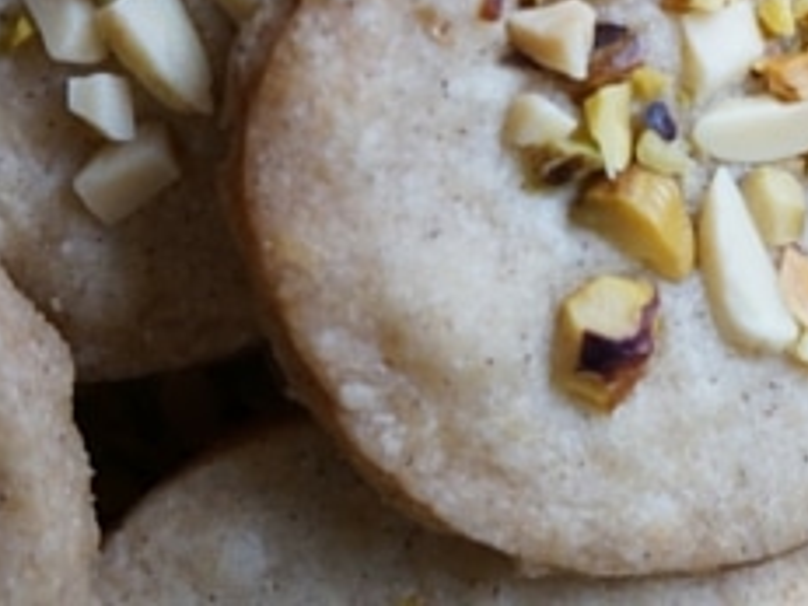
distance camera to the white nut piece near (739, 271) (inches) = 10.6
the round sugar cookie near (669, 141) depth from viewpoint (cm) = 26.9
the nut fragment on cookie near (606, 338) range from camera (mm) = 266
